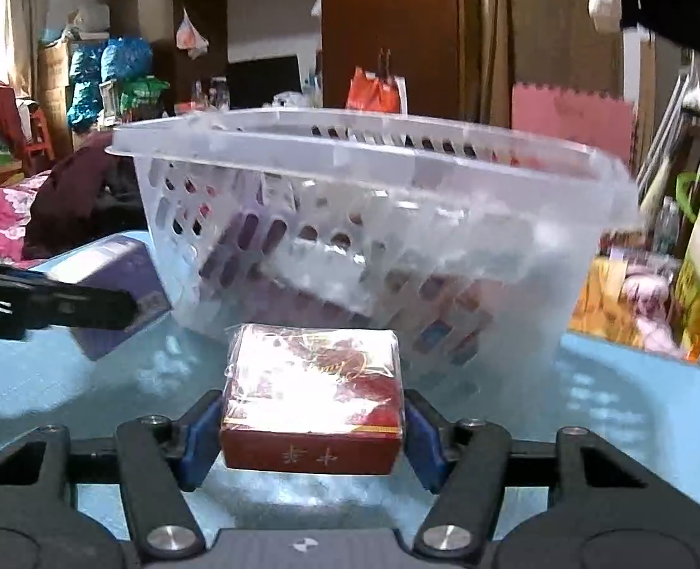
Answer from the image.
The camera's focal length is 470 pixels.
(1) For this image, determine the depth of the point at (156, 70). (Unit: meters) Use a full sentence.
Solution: The estimated depth of the point at (156, 70) from the camera is 2.931m.
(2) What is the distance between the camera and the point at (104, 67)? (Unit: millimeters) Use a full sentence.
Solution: The estimated depth of the point at (104, 67) from the camera is 2628mm.
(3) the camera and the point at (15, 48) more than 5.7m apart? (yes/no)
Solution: No
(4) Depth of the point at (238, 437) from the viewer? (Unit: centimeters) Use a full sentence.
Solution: In this image, the depth of the point at (238, 437) is roughly 11.3cm.
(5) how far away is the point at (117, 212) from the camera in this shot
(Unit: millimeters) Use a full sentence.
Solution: The point at (117, 212) has a depth from the camera of 1008mm.
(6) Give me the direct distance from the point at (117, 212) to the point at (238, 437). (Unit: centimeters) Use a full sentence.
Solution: The point at (238, 437) lies at a distance from the point at (117, 212) of about 105.7cm.
